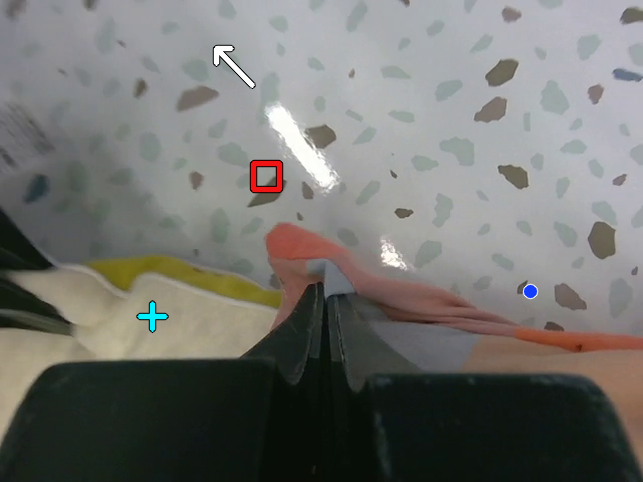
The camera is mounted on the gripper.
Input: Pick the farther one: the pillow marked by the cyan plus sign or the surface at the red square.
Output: the surface at the red square
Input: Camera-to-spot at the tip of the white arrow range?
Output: about 24.0 centimetres
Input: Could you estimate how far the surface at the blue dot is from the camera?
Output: about 22.8 centimetres
